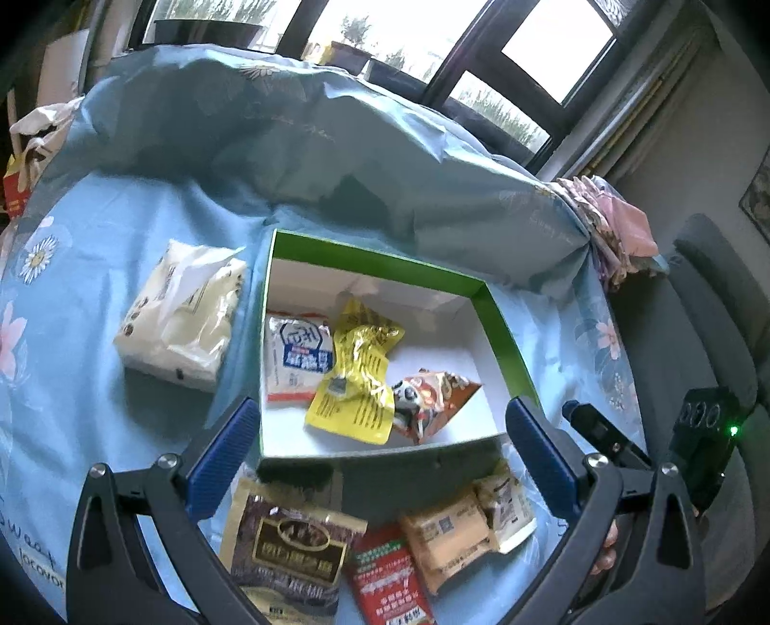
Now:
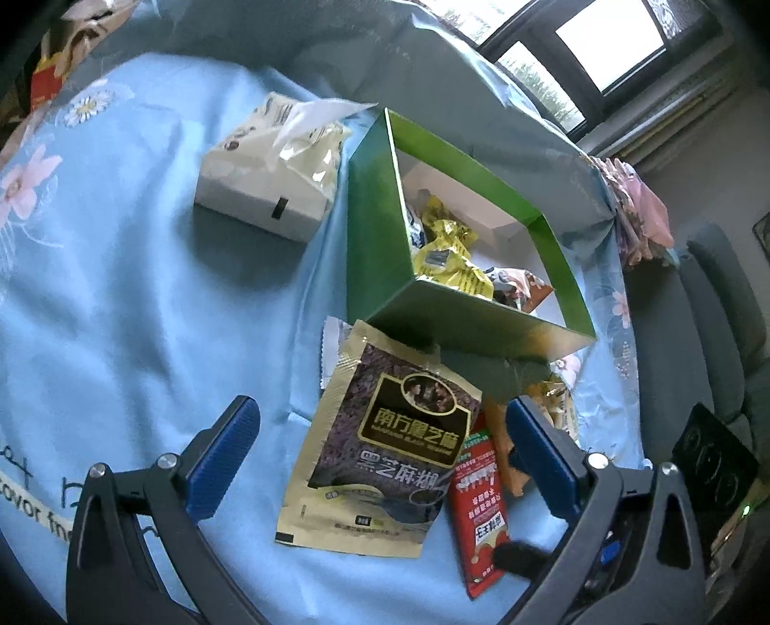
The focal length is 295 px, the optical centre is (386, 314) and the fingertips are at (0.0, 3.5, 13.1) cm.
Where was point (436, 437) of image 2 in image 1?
[313, 564]
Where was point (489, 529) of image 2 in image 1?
[404, 621]
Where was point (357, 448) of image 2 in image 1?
[255, 566]
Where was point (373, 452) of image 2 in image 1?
[267, 569]
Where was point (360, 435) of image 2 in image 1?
[255, 558]
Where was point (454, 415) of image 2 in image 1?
[326, 550]
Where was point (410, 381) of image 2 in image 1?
[284, 524]
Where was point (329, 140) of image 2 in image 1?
[218, 287]
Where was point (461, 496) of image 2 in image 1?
[367, 598]
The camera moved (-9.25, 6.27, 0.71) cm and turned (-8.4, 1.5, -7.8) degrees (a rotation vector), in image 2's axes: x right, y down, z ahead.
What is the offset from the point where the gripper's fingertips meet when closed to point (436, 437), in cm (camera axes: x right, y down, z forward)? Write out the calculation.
Same point in image 1: (313, 564)
Lens distortion: too large to triangulate
Depth ≈ 13.9 cm
Right of the camera ≈ 2.5 cm
Down from the camera ≈ 6.2 cm
Offset = (right, down, depth) − fingertips = (2.5, 6.2, 13.9) − (0.0, 3.5, 13.1) = (2.5, 2.7, 0.8) cm
Between the fingers? no
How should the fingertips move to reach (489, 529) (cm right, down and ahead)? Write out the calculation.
Same point in image 1: (404, 621)
Lens distortion: too large to triangulate
Depth ≈ 15.6 cm
Right of the camera ≈ 7.2 cm
Down from the camera ≈ 15.0 cm
Offset = (right, down, depth) − fingertips = (7.2, 15.0, 15.6) − (0.0, 3.5, 13.1) = (7.2, 11.5, 2.5) cm
Between the fingers? no
